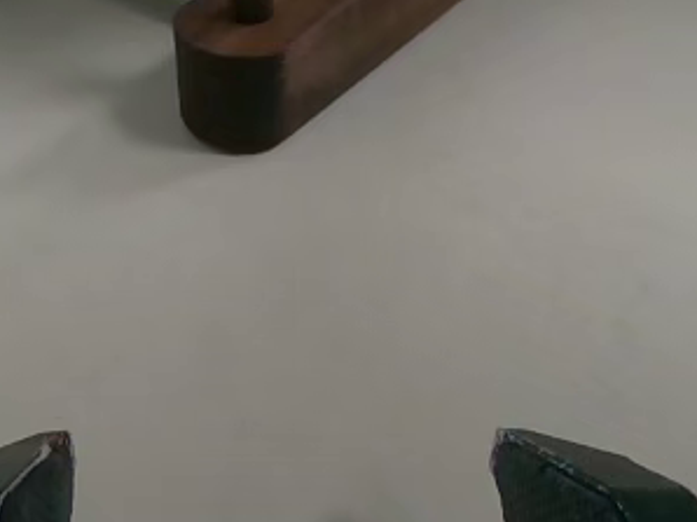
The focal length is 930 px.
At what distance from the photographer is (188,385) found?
0.461 ft

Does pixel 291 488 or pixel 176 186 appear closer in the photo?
pixel 291 488

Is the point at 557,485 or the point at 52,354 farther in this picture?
the point at 52,354

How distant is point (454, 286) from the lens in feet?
0.53

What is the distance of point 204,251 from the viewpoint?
0.17m

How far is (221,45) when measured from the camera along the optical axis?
0.560 ft

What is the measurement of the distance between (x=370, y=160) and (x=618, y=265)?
0.169 ft

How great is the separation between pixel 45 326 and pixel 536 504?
88 millimetres

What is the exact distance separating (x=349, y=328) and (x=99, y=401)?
0.139 ft

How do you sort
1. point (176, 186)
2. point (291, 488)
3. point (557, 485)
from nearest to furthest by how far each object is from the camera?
point (557, 485) < point (291, 488) < point (176, 186)

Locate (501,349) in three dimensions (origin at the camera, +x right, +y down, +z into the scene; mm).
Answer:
(24, 14, 152)

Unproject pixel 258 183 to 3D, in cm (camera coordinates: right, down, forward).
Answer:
(-1.8, -1.5, 18.1)

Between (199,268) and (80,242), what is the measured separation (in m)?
0.02

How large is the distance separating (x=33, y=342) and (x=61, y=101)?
70 millimetres

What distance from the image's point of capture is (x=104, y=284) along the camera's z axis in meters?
0.16

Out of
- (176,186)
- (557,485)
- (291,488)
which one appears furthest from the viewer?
(176,186)

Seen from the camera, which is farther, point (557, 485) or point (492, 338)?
point (492, 338)

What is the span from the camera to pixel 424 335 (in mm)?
153

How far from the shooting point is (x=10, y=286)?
15.4 cm

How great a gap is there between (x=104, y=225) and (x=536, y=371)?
0.08 m

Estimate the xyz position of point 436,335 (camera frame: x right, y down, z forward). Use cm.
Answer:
(1.4, 1.2, 15.3)

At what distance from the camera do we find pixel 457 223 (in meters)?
0.18

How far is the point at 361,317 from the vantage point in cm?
15.5
